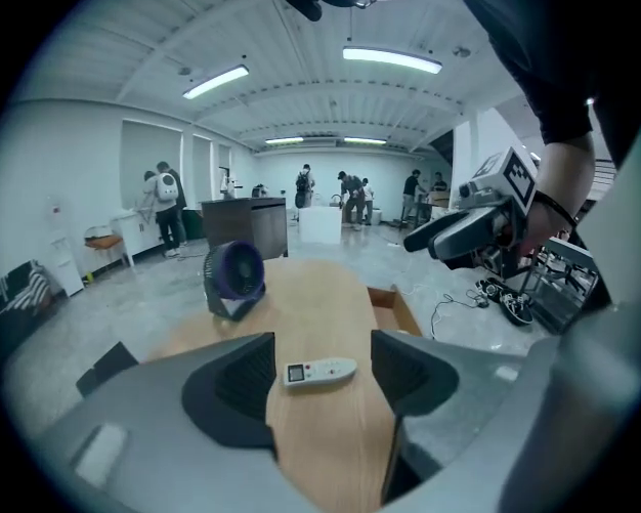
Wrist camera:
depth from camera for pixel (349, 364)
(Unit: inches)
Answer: ~9.5 inches
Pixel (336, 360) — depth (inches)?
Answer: ~9.7 inches
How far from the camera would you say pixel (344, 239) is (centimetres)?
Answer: ~297.2 centimetres
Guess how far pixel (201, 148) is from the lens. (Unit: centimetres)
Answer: ~291.4 centimetres
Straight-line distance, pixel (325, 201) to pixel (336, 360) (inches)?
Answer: ~213.8 inches
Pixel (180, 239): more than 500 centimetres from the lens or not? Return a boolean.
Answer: False
